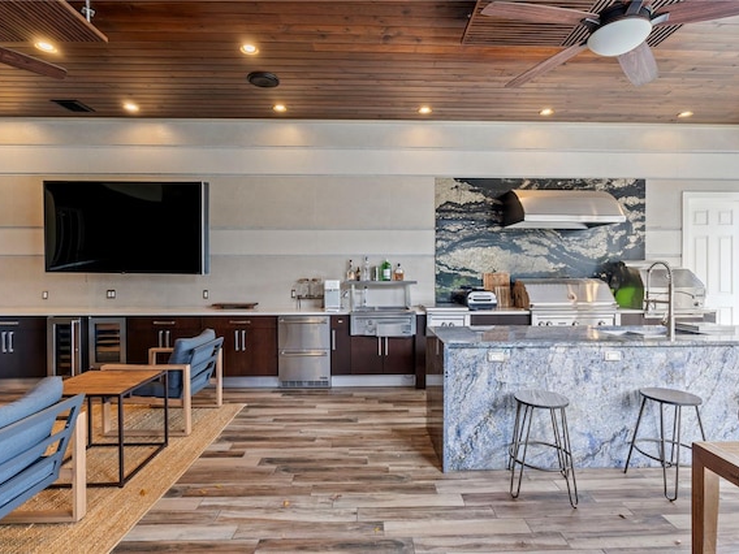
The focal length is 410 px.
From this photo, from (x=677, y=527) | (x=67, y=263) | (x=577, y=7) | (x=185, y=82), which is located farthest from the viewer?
(x=67, y=263)

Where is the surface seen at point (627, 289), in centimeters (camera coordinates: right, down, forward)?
(324, 15, 500)

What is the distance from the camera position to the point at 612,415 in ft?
9.11

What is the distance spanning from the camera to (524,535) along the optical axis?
2092mm

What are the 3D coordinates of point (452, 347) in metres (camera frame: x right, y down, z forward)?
(0.55, 0.47, 2.69)

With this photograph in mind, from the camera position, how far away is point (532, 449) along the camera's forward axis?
278cm

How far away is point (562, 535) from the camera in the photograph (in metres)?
2.09

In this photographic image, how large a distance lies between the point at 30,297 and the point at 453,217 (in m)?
5.43

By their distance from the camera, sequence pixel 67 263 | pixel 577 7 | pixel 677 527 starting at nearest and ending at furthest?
pixel 677 527, pixel 577 7, pixel 67 263

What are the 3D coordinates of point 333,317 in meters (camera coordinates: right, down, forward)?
(-0.41, 0.48, 4.76)

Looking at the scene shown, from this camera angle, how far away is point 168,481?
2.67m

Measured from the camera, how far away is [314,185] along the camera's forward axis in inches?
205

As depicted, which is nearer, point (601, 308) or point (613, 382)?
point (613, 382)

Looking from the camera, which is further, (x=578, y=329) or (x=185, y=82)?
(x=185, y=82)

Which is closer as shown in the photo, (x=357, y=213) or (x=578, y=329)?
(x=578, y=329)

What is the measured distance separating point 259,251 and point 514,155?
3515 mm

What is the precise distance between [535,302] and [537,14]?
3.26m

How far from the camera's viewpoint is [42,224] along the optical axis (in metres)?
5.18

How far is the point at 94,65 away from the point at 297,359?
3.44m

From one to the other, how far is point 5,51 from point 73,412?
2.31 meters

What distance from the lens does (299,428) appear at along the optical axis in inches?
141

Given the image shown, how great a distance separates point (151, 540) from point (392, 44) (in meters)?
3.68

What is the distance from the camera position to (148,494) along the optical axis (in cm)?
252
